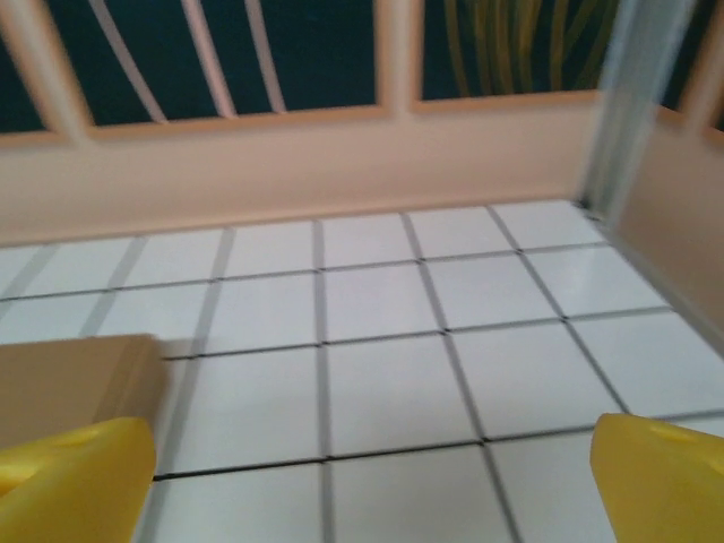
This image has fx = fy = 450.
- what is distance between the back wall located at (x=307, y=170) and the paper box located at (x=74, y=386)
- 33.3 cm
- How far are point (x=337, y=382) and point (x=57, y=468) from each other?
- 26.2 cm
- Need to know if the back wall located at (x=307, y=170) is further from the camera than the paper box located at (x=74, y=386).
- yes
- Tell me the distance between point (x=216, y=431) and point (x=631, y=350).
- 30.8 cm
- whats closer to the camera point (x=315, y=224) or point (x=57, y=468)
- point (x=57, y=468)
